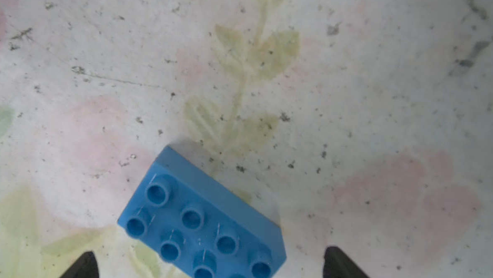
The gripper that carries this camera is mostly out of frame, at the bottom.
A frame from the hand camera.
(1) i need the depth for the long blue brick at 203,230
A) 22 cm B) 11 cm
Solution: B
